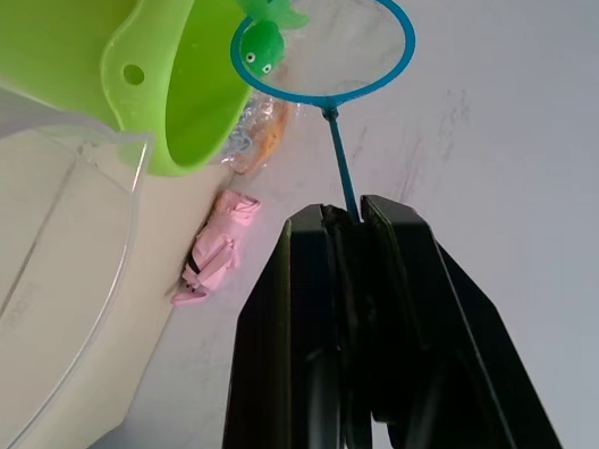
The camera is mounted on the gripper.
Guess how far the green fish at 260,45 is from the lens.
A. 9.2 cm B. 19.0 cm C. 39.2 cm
B. 19.0 cm
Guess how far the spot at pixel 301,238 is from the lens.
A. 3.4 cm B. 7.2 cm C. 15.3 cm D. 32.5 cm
B. 7.2 cm
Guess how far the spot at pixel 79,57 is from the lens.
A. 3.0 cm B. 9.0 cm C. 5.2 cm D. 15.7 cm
D. 15.7 cm
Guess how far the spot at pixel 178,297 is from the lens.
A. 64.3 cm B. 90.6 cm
A. 64.3 cm
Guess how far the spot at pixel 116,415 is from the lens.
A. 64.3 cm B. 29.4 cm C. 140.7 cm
A. 64.3 cm
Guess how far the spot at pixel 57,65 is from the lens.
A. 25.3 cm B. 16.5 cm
B. 16.5 cm
